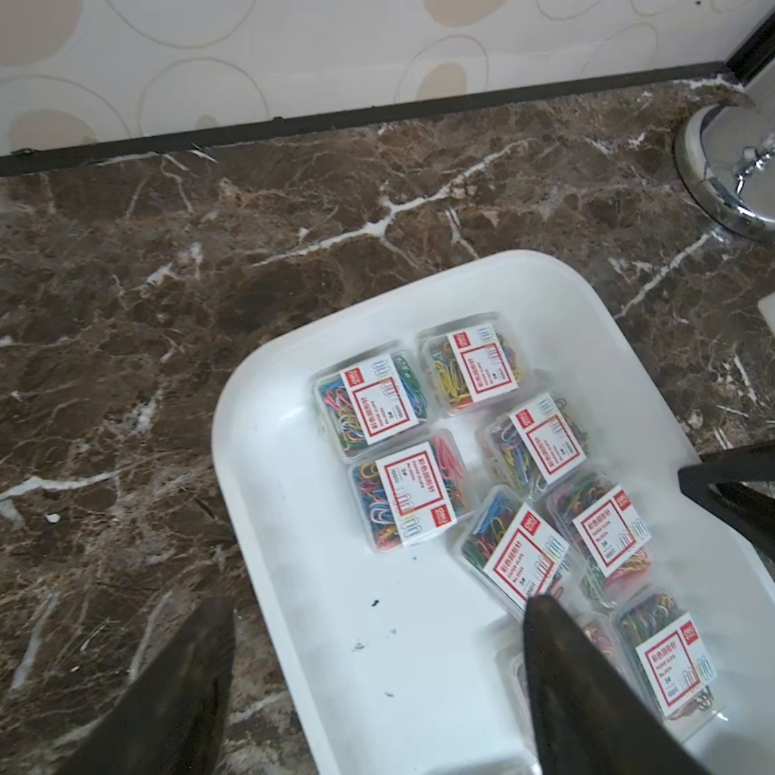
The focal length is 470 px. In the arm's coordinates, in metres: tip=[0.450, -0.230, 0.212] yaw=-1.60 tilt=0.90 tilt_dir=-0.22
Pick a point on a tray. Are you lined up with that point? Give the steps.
Tray: at (388, 632)
Going straight down, the gripper lands at: (302, 591)
Offset right in the image ≈ 0.052 m
Offset up in the image ≈ -0.022 m
Image right, in the arm's axes = (cos(yaw), sin(yaw)) = (cos(-1.60), sin(-1.60)) = (-0.029, -1.000)
Image up, in the arm's axes = (-sin(yaw), cos(yaw)) = (1.000, -0.029)
Move = offset right × image right + offset up × image up = 0.052 × (-0.029, -1.000) + (-0.022) × (1.000, -0.029) = (-0.024, -0.051) m
Goal = tip + move = (0.450, -0.230) + (-0.024, -0.051) = (0.426, -0.281) m
Length of the move = √((-0.024)² + (-0.051)²) = 0.056 m
Lined up (within 0.02 m)? 0.056 ≥ 0.02, so no
